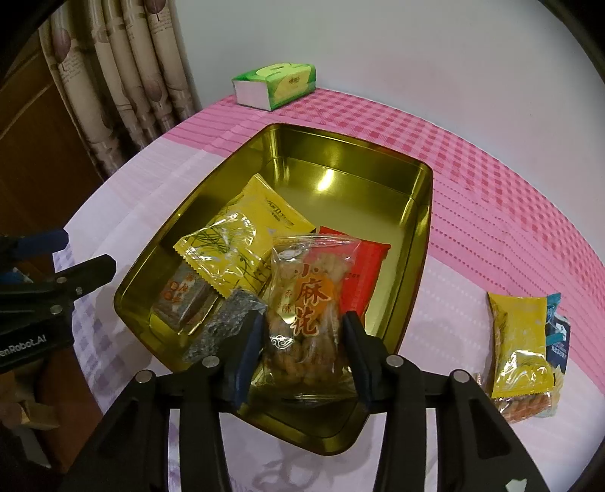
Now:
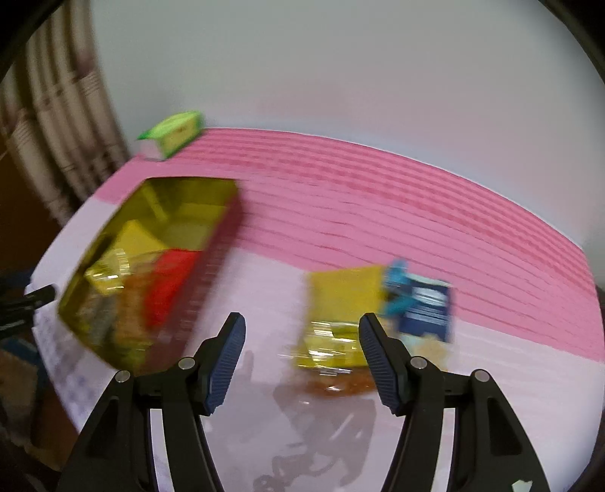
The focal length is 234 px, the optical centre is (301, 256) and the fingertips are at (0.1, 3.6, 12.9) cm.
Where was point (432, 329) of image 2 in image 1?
[560, 362]
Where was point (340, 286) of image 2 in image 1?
[523, 316]
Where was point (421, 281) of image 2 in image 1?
[558, 318]
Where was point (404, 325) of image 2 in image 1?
[550, 357]
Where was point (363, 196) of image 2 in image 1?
[510, 216]
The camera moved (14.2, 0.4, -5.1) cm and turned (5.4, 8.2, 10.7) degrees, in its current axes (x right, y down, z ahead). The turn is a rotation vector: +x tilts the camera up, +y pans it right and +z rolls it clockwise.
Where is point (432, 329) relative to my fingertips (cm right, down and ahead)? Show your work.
Match in image 1: (560, 362)
Lens distortion: too large to triangulate
Depth by eye ≈ 17.8 cm
Right of the camera ≈ 11.7 cm
Down from the camera ≈ 6.5 cm
From the fingertips = (right, down, depth) - fingertips = (11.7, 6.5, 17.8) - (0.1, 3.6, 12.9) = (11.6, 2.9, 4.9) cm
Between the fingers? no
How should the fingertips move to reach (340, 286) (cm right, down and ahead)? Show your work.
Match in image 1: (523, 316)
Lens distortion: too large to triangulate
Depth by eye ≈ 19.6 cm
Right of the camera = (x - centre x) · depth / focal length = (340 - 301) · 19.6 / 234 = 3.3 cm
Down from the camera = (y - centre y) · depth / focal length = (286 - 256) · 19.6 / 234 = 2.5 cm
From the fingertips = (right, down, depth) - fingertips = (3.3, 2.5, 19.6) - (0.1, 3.6, 12.9) = (3.2, -1.1, 6.7) cm
Between the fingers? no
